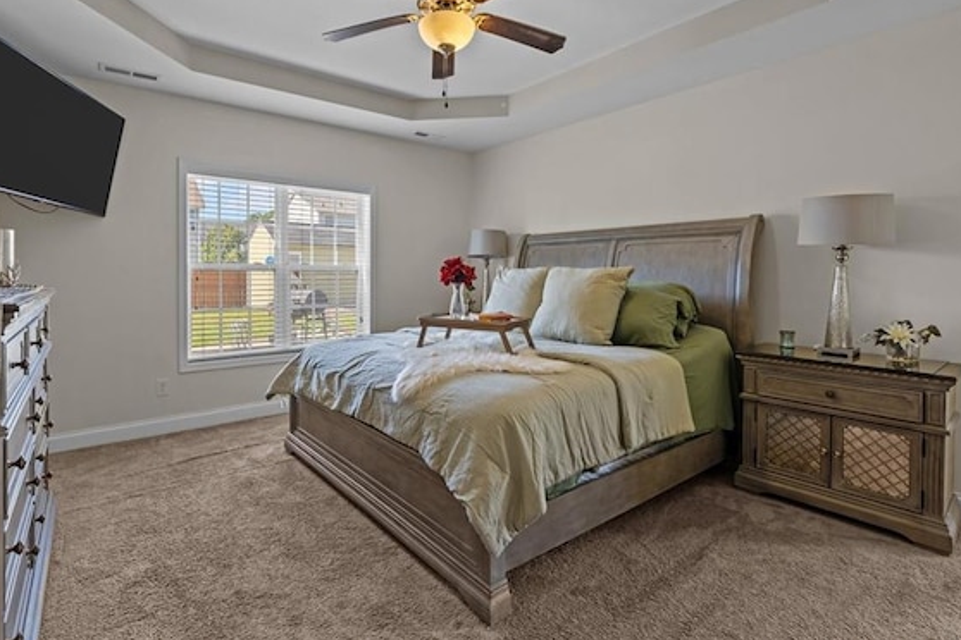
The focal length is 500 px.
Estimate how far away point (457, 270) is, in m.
3.121
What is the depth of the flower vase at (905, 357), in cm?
244.5
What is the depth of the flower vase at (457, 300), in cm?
320.7
